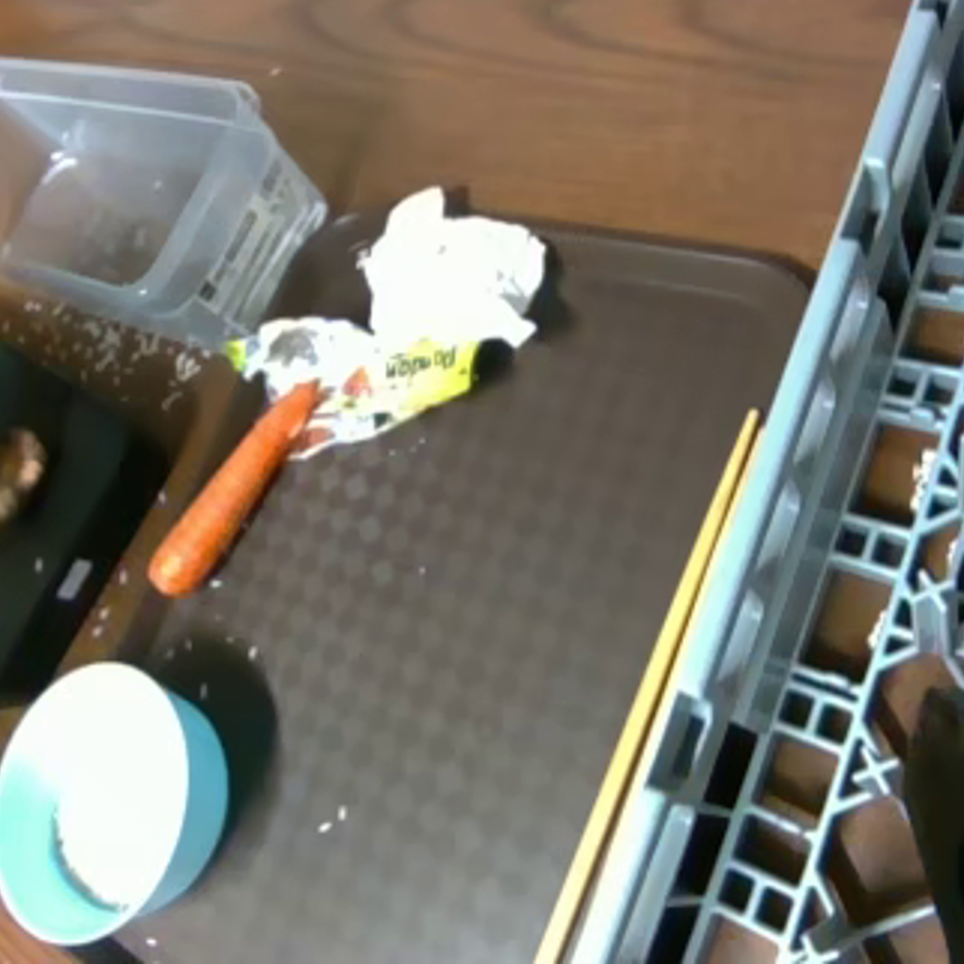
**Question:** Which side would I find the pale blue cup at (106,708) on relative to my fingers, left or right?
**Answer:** left

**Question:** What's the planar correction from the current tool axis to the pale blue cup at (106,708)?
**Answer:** left: 0.168 m, down: 0.253 m

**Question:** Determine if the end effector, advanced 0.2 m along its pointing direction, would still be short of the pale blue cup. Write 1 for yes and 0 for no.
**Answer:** 1

